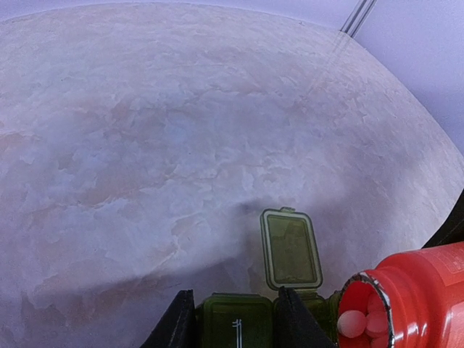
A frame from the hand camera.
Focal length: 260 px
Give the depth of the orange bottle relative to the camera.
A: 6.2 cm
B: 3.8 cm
A
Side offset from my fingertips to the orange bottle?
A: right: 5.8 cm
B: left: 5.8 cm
A
